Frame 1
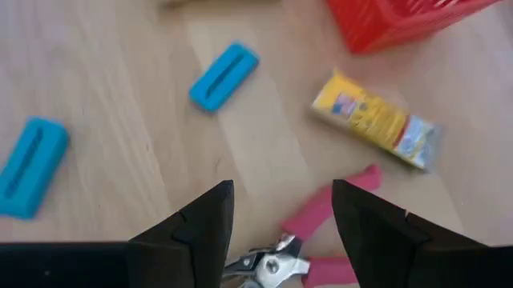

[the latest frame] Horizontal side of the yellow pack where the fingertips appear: left
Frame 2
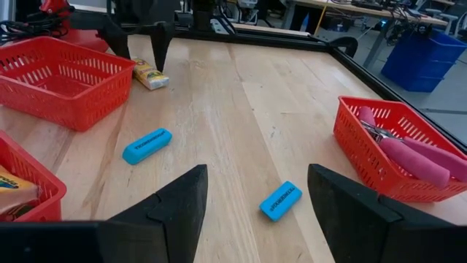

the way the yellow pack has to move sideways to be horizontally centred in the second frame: right.
